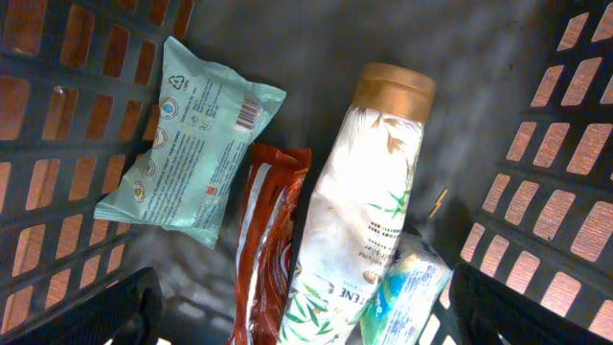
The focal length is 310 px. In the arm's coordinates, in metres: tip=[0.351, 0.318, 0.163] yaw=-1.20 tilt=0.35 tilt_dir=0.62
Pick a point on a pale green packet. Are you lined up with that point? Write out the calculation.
Pale green packet: pixel (217, 108)
Going straight down, the gripper lands at: (321, 204)
Offset right in the image ≈ -0.067 m
Offset up in the image ≈ 0.062 m
Image right, in the arm's axes = (cos(yaw), sin(yaw)) = (cos(-1.20), sin(-1.20)) = (0.362, -0.932)
Image up, in the arm's axes = (-sin(yaw), cos(yaw)) = (0.932, 0.362)
Move = offset right * image right + offset up * image up = -0.067 * (0.362, -0.932) + 0.062 * (0.932, 0.362) = (0.034, 0.085) m
Goal = tip + move = (0.351, 0.318) + (0.034, 0.085) = (0.385, 0.403) m
Distance to move = sqrt(0.034^2 + 0.085^2) = 0.092 m
Lined up (within 0.02 m)? 0.092 >= 0.02, so no
